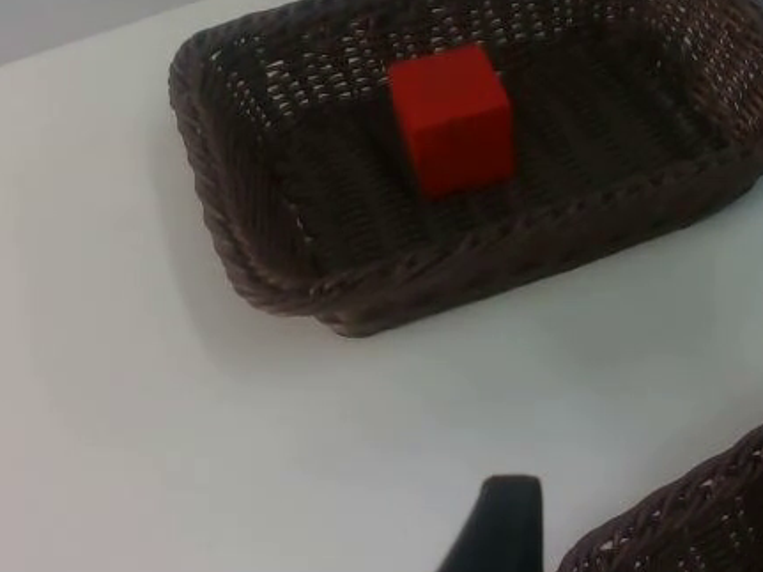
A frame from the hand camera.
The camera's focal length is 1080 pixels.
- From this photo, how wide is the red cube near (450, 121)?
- approx. 5.2 centimeters
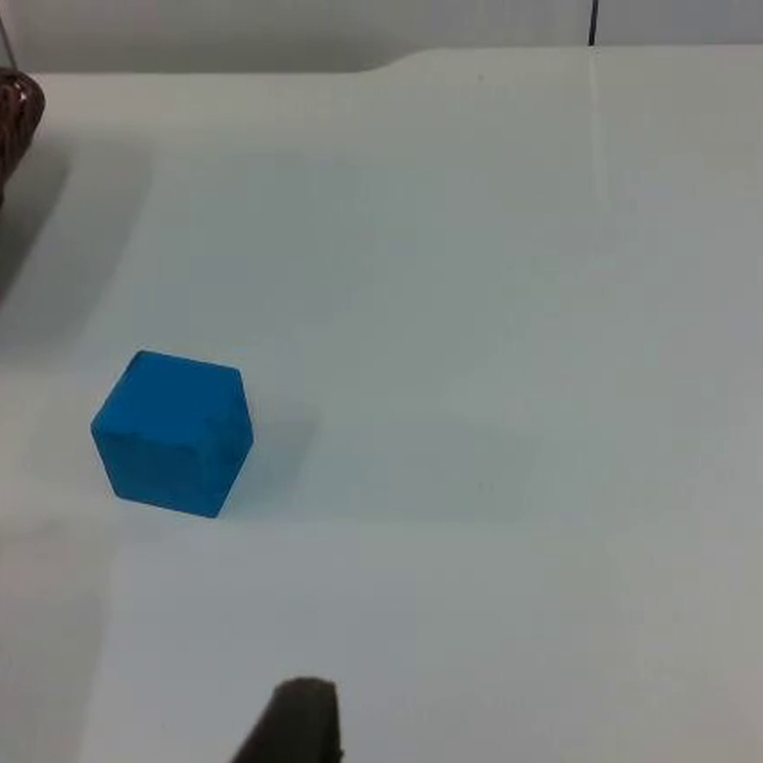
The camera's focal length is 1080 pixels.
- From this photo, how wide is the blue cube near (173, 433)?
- approx. 7.4 centimeters
